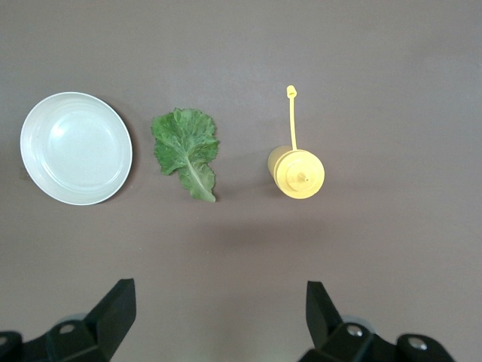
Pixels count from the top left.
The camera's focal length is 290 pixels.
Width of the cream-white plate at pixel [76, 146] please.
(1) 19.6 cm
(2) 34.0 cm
(1) 19.6 cm
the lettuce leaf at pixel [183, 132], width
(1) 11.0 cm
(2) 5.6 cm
(1) 11.0 cm
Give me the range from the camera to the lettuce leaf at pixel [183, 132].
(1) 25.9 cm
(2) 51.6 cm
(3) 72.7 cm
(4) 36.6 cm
(2) 51.6 cm
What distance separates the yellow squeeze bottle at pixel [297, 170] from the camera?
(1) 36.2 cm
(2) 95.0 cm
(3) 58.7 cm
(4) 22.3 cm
(1) 36.2 cm
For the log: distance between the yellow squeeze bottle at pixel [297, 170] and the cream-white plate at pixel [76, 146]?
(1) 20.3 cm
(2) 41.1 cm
(2) 41.1 cm
